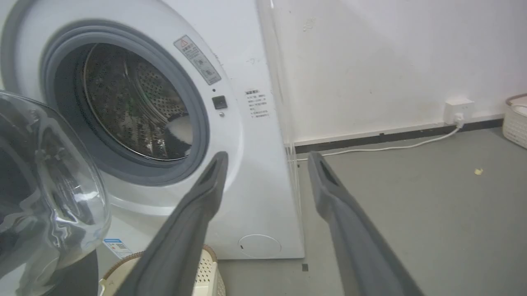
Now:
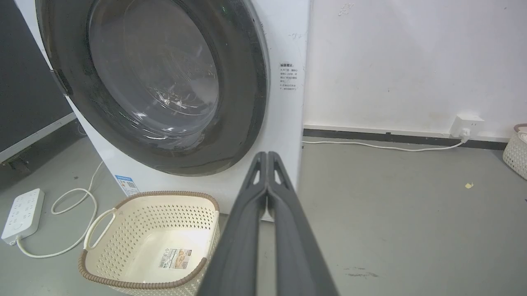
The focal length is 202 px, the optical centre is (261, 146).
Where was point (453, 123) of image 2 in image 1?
[444, 111]
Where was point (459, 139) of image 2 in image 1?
[455, 125]
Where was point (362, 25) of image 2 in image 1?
[329, 36]
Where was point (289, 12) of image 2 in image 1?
[241, 38]
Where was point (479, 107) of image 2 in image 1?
[465, 89]
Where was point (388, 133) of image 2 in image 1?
[381, 134]
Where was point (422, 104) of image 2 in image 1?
[407, 99]
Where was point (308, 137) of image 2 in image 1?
[302, 154]
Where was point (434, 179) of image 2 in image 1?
[441, 172]
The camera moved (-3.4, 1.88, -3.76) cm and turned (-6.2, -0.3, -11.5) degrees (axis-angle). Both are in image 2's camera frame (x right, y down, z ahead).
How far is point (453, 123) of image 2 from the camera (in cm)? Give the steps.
Same point in image 1: (444, 111)
Lens distortion: too large to triangulate
Depth ≈ 83.4 cm
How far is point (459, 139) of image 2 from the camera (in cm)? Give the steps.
Same point in image 1: (455, 125)
Lens distortion: too large to triangulate
Depth ≈ 84.3 cm
